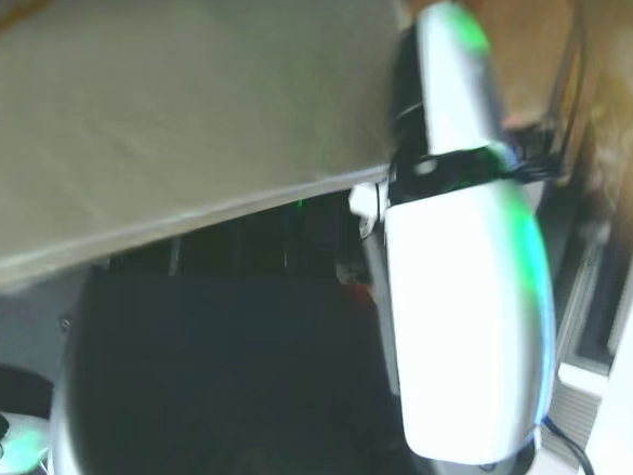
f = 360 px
Need depth of pixel (x=561, y=27) from the camera.
It's 44.7 cm away.
I'm wondering how far pixel (x=561, y=27) is from pixel (x=517, y=114).
About 12.1 cm.
Checking: how far is pixel (x=517, y=114) from my camera right now?
I'd estimate 45.4 cm.
At what distance from the camera does pixel (x=551, y=3) appear?
It's 45.8 cm away.
Tell me the distance from the viewpoint to pixel (x=562, y=87).
43.6 cm, roughly.
What's the distance between pixel (x=562, y=87) and pixel (x=551, y=3)?
About 11.8 cm apart.
